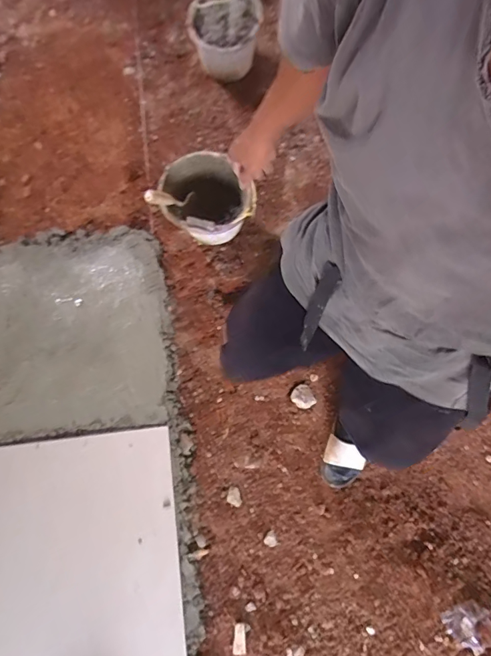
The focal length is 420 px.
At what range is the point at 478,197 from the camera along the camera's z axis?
0.239 metres

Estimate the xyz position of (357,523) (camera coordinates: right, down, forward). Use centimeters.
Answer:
(31.3, 55.0, 118.4)

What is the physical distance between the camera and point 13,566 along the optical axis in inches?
42.78

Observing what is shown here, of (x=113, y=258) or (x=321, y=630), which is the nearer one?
(x=321, y=630)

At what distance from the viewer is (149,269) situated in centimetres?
138.9

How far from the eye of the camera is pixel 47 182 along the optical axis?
59.20 inches

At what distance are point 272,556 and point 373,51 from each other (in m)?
1.216

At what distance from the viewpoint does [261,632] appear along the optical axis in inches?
43.48

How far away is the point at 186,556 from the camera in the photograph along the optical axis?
1.133 metres

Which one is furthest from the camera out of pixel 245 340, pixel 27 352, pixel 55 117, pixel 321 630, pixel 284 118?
pixel 55 117

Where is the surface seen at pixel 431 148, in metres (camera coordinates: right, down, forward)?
(0.101, -0.098, 0.237)

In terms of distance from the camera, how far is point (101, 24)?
1720 mm

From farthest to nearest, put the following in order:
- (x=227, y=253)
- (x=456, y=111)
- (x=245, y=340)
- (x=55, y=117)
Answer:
(x=55, y=117) → (x=227, y=253) → (x=245, y=340) → (x=456, y=111)

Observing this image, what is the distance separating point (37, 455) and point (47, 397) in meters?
0.165

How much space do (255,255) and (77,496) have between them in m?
0.917

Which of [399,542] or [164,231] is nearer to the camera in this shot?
[399,542]

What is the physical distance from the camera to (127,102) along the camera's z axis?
5.103ft

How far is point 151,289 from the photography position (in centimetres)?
135.5

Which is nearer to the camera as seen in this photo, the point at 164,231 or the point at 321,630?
the point at 321,630

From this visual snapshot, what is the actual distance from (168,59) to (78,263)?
893 mm

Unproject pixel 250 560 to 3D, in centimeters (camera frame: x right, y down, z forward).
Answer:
(1.4, 64.5, 115.7)

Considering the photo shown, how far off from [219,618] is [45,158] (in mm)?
1605

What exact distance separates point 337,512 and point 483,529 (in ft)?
1.330
